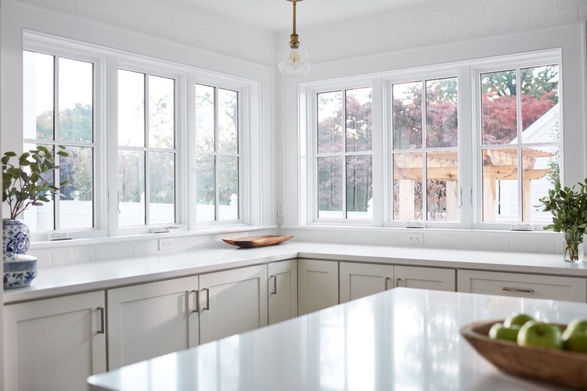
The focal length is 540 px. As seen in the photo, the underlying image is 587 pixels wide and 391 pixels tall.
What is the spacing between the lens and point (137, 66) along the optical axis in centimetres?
371

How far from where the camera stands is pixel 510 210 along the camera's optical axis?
3.84 metres

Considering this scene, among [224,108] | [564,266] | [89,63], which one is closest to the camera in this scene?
[564,266]

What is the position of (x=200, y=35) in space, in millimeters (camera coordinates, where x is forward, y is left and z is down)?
(4059, 700, -1205)

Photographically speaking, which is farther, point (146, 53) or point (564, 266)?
point (146, 53)

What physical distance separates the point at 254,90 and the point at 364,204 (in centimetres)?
134

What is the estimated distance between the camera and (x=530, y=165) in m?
3.77

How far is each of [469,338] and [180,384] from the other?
58cm

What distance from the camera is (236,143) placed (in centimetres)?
459

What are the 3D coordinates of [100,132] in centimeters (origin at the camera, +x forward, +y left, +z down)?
(347, 124, -40)

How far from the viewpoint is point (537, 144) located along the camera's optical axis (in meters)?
3.73

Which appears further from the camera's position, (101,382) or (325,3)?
(325,3)

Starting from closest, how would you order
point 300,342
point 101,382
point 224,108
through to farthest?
point 101,382
point 300,342
point 224,108

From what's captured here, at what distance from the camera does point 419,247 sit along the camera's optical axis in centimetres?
398

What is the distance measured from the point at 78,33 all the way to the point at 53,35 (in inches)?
6.6

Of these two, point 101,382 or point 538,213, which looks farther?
point 538,213

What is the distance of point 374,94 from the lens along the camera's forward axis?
4340 millimetres

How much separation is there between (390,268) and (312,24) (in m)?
2.24

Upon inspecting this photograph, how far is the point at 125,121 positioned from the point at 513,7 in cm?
277

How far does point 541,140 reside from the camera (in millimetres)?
3744

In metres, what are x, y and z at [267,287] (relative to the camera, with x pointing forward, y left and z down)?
(3.56, 0.17, 0.61)

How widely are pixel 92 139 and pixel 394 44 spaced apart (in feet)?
7.67

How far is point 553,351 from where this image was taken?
0.96 meters
